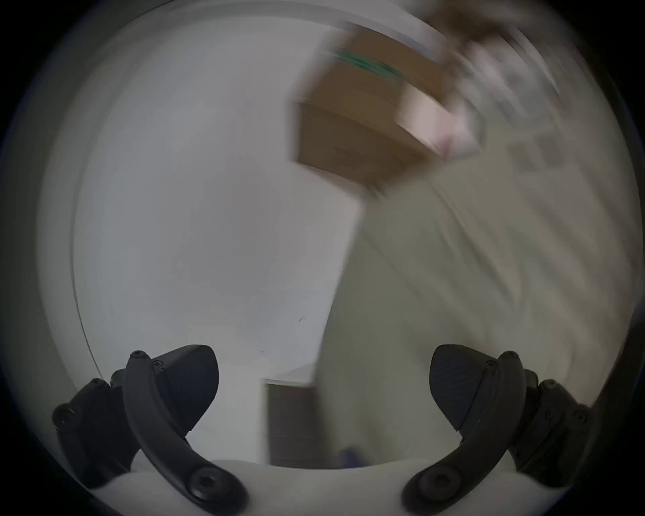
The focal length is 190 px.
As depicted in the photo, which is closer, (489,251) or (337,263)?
(489,251)

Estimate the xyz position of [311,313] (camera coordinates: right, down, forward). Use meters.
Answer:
(-0.069, 0.354, 1.186)

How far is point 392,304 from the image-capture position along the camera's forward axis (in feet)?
1.856

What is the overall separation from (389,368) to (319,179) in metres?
0.993

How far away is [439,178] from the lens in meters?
0.445

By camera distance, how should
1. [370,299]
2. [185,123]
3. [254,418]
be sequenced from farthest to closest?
1. [254,418]
2. [185,123]
3. [370,299]

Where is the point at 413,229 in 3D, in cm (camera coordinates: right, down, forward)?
(27.6, -8.8, 53.6)

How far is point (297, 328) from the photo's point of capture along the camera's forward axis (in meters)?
1.190

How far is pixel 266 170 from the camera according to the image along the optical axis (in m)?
0.993

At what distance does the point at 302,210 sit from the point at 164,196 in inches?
36.36

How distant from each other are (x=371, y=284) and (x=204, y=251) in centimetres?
96.5

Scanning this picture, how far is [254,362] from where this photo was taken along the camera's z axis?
1191mm

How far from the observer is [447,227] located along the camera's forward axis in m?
0.390

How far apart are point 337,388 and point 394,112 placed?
126.2cm

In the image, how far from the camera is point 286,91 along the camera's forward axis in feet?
2.959

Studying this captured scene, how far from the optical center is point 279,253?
109.0cm

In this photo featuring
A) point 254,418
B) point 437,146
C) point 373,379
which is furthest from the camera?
point 254,418

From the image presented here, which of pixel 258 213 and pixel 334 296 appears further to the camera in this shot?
pixel 334 296

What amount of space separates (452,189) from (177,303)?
1.544 m

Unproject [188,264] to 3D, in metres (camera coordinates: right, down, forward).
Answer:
(-0.844, 0.041, 1.011)

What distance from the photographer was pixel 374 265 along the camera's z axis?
764 mm

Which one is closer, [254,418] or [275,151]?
[275,151]

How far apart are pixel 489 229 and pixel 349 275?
0.804 meters
